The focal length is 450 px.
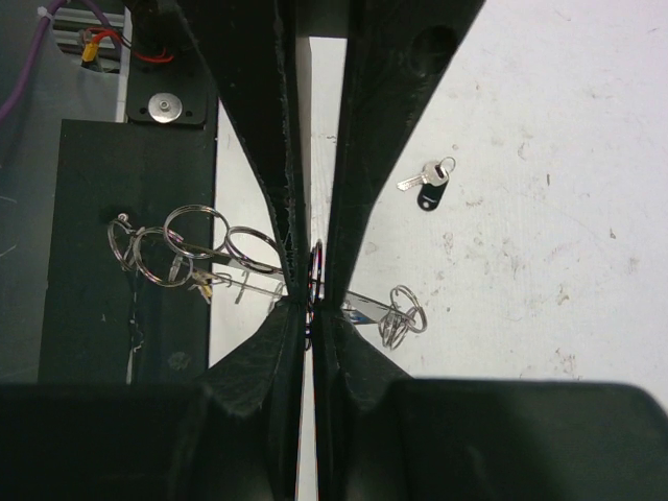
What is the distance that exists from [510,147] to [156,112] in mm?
360

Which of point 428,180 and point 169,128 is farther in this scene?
point 428,180

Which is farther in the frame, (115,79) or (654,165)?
(654,165)

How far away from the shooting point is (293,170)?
10.0 centimetres

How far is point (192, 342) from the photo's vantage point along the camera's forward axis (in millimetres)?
382

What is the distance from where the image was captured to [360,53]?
0.079m

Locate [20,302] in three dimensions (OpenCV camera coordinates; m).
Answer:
(-0.256, 0.042, 0.358)

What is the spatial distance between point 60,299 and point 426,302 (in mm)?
323

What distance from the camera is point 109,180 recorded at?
15.18 inches

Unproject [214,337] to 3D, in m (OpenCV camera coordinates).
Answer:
(-0.103, 0.075, 0.388)

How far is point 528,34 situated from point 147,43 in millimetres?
412

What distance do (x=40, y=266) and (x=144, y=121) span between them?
0.153m

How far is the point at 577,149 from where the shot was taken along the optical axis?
508 millimetres

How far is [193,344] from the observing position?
0.382 m

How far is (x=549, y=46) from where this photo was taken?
0.524m

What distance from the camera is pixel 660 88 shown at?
1.807 ft

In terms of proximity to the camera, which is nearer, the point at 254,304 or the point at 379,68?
the point at 379,68
